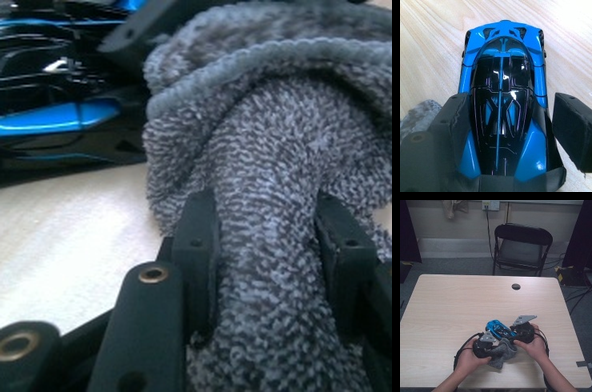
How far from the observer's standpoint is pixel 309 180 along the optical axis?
0.262ft

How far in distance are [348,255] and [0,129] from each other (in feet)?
0.316

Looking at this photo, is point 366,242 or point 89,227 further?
point 89,227

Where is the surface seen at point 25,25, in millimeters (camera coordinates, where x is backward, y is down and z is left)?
(-107, -50, 49)

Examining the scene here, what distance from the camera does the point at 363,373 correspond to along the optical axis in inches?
2.54

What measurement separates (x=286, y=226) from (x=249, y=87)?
3.5 cm

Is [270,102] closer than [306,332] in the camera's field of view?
No

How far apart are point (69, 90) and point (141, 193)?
4.0 cm

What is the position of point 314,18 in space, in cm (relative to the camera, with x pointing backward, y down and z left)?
(-8.0, -4.1, -2.8)

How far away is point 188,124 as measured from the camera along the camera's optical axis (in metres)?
0.084

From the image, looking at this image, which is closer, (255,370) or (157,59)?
(255,370)

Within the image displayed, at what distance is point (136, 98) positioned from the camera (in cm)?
11.3

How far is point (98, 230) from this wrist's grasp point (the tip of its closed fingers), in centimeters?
5.1

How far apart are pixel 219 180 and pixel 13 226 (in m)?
0.072

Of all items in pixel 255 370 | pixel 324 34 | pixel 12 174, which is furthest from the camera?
pixel 12 174

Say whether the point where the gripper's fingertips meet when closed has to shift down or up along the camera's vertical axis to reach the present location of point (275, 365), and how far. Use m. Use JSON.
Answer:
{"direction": "down", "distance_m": 0.020}

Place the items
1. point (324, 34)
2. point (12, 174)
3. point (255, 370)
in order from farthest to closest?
point (12, 174)
point (324, 34)
point (255, 370)

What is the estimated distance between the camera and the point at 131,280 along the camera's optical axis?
6.3 centimetres

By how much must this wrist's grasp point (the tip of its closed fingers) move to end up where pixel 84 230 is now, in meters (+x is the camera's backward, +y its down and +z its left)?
(-0.006, 0.004, 0.055)

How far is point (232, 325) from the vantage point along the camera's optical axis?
0.061 metres

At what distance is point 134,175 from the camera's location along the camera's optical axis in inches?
5.13

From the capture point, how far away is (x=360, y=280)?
63 millimetres

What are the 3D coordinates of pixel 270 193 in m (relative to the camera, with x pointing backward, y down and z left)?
(-0.074, -0.001, -0.016)

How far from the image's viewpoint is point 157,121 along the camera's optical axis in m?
0.085

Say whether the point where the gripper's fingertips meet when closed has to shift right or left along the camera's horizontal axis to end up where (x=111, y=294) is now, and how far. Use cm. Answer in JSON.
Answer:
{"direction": "left", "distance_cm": 4.4}

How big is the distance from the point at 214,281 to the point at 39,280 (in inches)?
2.59

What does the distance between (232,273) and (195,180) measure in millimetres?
34
